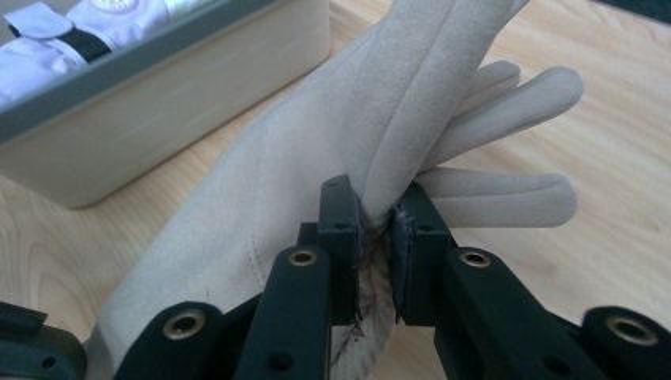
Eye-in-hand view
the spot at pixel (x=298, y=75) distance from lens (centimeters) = 28.4
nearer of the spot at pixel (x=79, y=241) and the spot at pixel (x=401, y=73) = spot at pixel (x=401, y=73)
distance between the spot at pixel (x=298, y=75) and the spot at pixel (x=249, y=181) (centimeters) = 19.8
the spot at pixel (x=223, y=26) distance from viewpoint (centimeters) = 20.9
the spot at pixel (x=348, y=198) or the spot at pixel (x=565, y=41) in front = spot at pixel (x=348, y=198)
